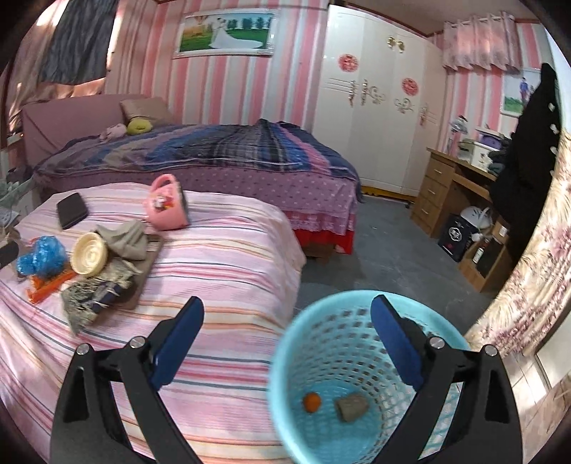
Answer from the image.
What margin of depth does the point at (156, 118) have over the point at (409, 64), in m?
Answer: 0.41 m
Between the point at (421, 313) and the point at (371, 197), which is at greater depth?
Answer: the point at (371, 197)
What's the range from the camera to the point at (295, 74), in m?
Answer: 2.19 m
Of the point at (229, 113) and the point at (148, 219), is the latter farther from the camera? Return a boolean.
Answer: false
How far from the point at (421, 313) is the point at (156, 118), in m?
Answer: 2.87 m
